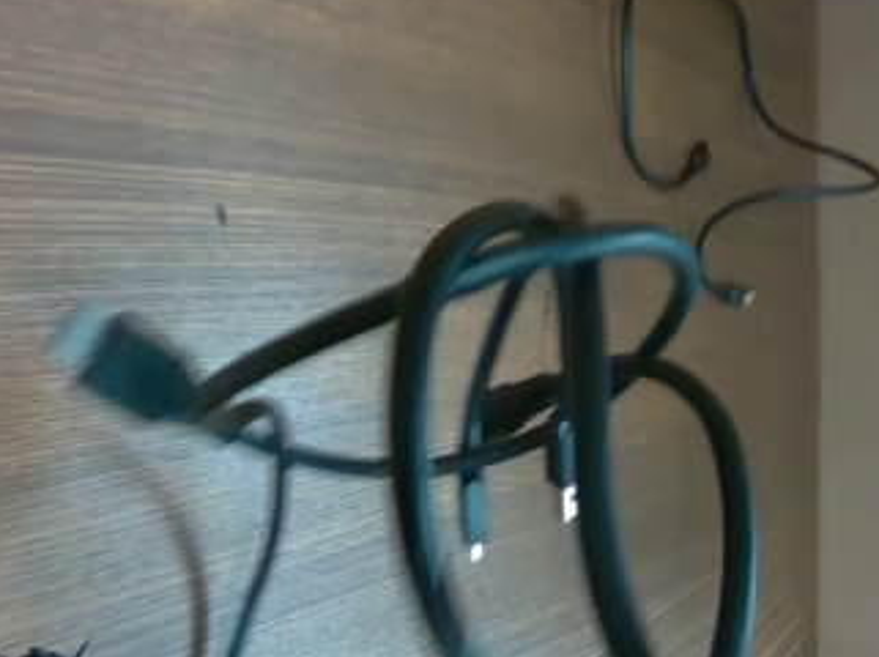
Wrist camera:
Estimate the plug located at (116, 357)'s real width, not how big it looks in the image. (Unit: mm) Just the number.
27
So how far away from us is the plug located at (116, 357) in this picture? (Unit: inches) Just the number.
11.4
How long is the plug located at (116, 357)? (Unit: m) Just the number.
0.052
